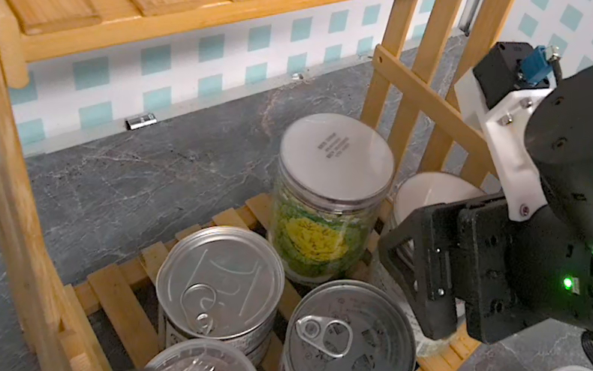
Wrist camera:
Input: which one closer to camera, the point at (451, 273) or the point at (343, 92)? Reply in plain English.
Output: The point at (451, 273), it seems.
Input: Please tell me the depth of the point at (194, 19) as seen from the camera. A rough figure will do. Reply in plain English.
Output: Looks like 176 mm.
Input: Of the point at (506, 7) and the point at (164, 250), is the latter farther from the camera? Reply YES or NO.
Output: YES.
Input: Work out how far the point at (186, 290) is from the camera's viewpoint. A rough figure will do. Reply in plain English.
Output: The point at (186, 290) sits about 330 mm away.
